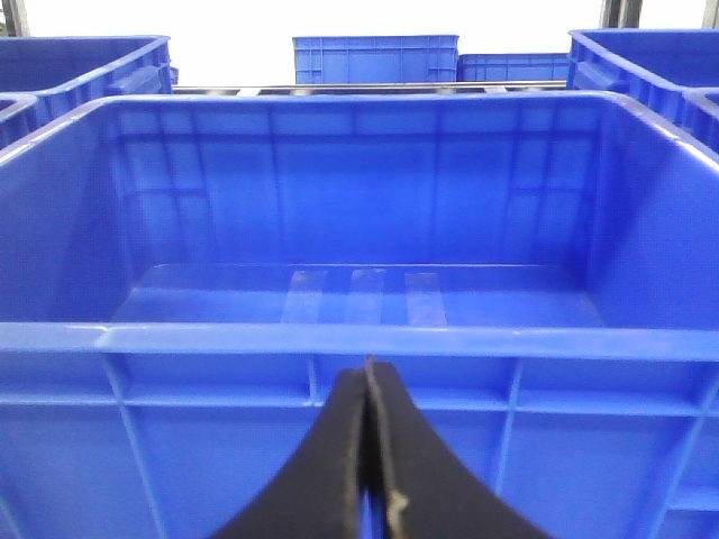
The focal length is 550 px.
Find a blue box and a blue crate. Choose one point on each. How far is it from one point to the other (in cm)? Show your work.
Blue box: at (551, 66), depth ≈ 175.9 cm
Blue crate: at (353, 58), depth ≈ 145.9 cm
Offset in the image plane ≈ 62.8 cm
Depth offset = 175.9 - 145.9 = 30.0 cm
Straight-line distance = sqrt(offset in the image plane^2 + depth offset^2) = sqrt(62.8^2 + 30.0^2) = 69.6 cm
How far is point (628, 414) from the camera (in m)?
0.192
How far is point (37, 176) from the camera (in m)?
0.366
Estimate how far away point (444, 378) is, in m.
0.191
